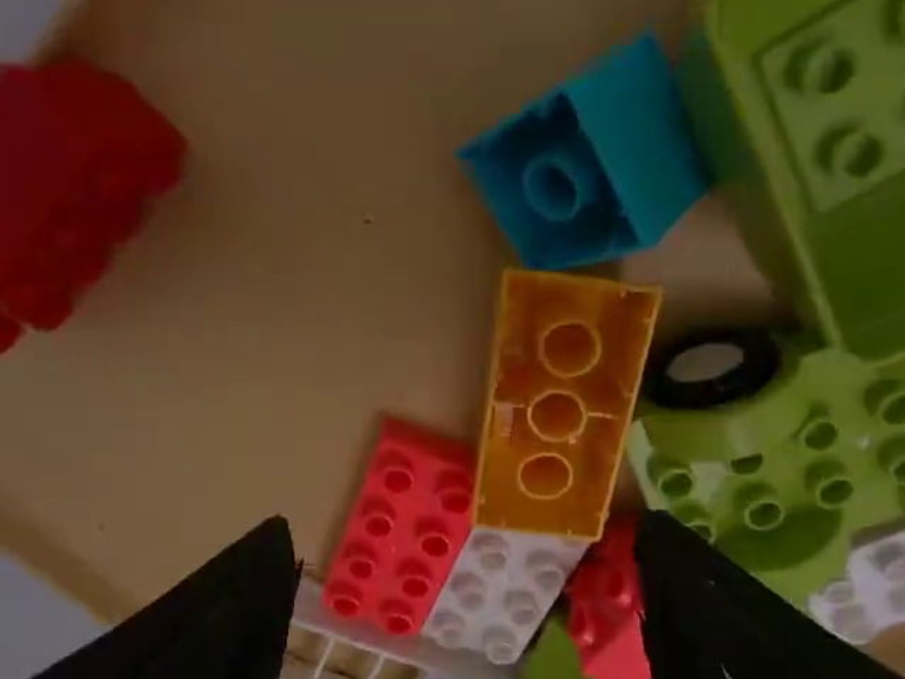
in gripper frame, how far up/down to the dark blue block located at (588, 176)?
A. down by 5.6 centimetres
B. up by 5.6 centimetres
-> B.
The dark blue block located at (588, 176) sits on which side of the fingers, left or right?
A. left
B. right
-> B.
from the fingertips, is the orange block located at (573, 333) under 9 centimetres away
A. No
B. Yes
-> B.
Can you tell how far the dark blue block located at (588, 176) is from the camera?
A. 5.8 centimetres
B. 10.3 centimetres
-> B.
